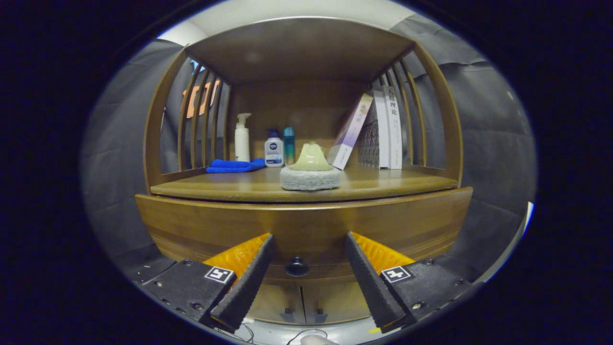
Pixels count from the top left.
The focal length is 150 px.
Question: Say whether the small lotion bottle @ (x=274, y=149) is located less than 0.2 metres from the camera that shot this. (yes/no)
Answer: No.

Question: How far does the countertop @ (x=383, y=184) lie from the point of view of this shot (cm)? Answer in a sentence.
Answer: From where the picture was taken, the countertop @ (x=383, y=184) is about 18.3 centimetres away.

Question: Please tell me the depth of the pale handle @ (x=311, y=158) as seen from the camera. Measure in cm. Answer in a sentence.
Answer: The pale handle @ (x=311, y=158) sits 17.4 centimetres from the camera.

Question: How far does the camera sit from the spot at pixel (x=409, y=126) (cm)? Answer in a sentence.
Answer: The spot at pixel (x=409, y=126) has a depth from the camera of 29.9 centimetres.

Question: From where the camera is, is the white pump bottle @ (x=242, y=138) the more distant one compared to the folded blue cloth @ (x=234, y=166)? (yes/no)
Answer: Yes.

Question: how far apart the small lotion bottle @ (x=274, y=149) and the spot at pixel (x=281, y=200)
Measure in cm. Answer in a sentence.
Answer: The vector from the small lotion bottle @ (x=274, y=149) to the spot at pixel (x=281, y=200) has a length of 34.0 centimetres.

